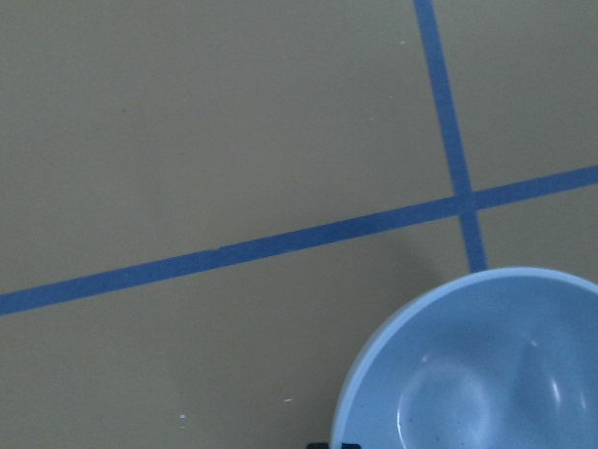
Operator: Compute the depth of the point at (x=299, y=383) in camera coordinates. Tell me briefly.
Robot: Depth: 232 millimetres.
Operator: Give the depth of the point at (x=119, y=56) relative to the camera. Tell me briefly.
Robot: Maybe 233 millimetres.
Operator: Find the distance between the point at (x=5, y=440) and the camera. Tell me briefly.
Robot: Roughly 219 millimetres.
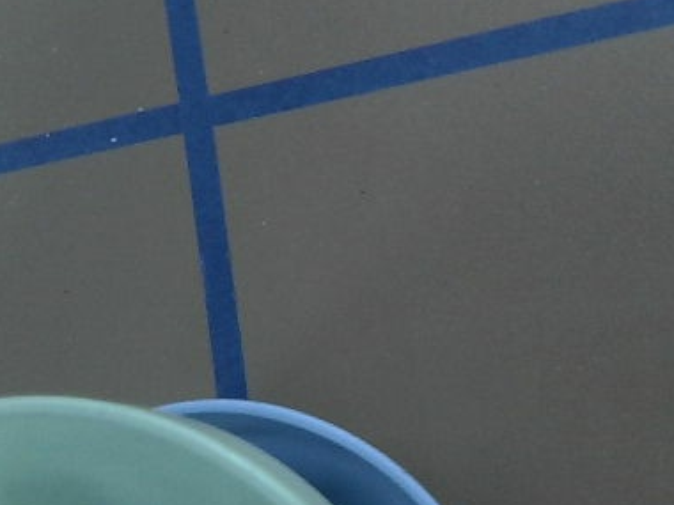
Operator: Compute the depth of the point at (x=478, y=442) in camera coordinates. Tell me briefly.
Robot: Depth: 233 millimetres.
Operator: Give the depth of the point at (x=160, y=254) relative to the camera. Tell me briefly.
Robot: Maybe 262 millimetres.
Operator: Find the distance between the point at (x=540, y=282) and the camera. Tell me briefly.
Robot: Roughly 233 millimetres.
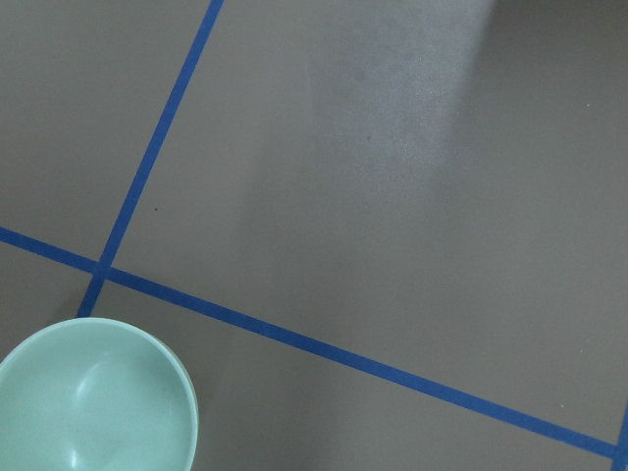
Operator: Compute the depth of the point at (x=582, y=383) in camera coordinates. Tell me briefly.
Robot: Depth: 328 millimetres.
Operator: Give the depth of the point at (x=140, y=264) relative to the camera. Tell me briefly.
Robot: Maybe 341 millimetres.
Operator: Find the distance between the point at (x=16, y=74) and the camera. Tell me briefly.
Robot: Roughly 362 millimetres.
